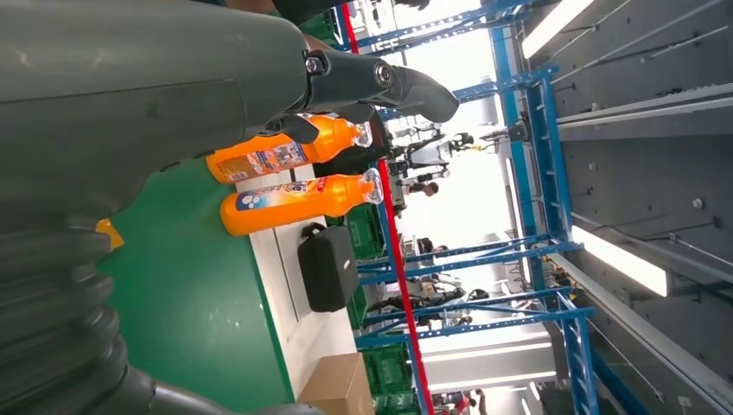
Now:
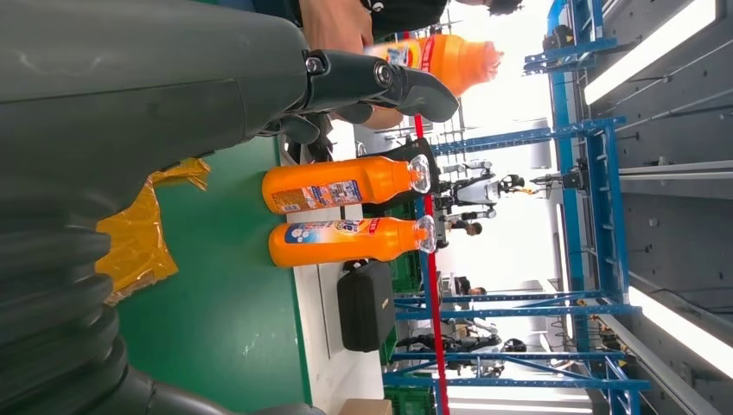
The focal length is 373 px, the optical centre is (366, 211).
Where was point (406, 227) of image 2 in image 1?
[353, 182]
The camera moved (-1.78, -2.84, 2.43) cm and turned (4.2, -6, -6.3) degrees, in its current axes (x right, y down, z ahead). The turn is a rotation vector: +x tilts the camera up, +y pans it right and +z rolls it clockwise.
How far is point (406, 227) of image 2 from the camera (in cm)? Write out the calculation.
Same point in image 1: (353, 182)
Lens distortion: small
With the camera's turn undone = (353, 182) rotated by (-4.2, 6, 6.3) degrees = (394, 210)
Shift in y = 210 - 227 = -17 px
Pixels from centre = 210 - 211 = -1 px
Depth = (focal length * move down - pixels from centre * move ahead) / shift = (373 * (-2.84) - (-1) * 2.43) / (-17) = (-1059.32 - (-2.43)) / (-17) = -1056.89 / (-17) = 62.2 cm
